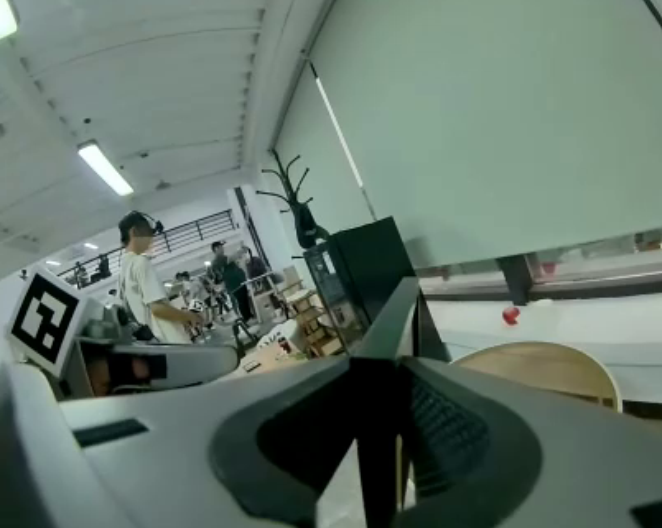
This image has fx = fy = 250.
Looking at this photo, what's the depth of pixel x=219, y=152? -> Estimated at 3.43 meters.
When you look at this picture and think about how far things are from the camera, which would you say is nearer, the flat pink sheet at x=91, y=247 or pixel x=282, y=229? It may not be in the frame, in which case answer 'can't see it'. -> can't see it
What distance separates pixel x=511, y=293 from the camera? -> The depth is 1.02 meters.
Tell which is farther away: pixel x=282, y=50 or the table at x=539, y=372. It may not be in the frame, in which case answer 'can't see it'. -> Pixel x=282, y=50 is more distant.
